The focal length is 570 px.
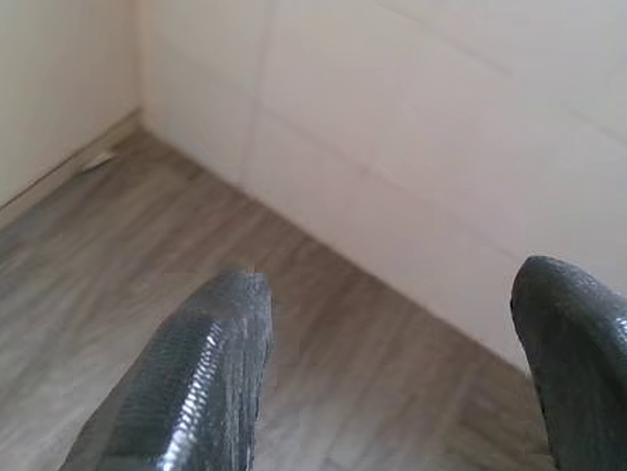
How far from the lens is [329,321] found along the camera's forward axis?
92.3 cm

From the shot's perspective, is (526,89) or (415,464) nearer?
(526,89)

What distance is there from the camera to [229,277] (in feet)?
0.305

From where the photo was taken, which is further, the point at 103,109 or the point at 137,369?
the point at 103,109

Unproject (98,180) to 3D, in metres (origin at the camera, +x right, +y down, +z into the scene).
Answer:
(-0.359, -0.092, 0.976)

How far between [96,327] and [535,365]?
83.8 centimetres

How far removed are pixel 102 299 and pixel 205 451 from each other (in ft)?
2.827

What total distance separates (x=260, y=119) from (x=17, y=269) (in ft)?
1.393

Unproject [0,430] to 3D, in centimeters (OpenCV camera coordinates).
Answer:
(-39.6, 24.8, 74.2)

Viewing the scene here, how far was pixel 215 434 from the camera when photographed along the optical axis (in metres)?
0.066

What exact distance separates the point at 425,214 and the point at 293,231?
268 millimetres

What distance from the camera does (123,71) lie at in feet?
3.005

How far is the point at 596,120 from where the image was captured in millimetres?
612

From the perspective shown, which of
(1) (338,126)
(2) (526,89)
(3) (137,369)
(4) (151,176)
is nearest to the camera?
(3) (137,369)

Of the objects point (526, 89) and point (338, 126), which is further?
point (338, 126)

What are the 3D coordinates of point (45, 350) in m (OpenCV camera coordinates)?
(-0.374, 0.160, 0.817)

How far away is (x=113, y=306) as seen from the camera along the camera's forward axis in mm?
864

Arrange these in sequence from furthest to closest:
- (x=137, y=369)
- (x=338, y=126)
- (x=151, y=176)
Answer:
(x=151, y=176), (x=338, y=126), (x=137, y=369)

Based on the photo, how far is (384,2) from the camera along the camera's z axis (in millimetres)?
664

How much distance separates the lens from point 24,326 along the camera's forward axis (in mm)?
830

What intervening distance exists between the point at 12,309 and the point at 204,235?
29.7cm

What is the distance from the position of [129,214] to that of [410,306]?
494mm

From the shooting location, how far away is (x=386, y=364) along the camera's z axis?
35.61 inches
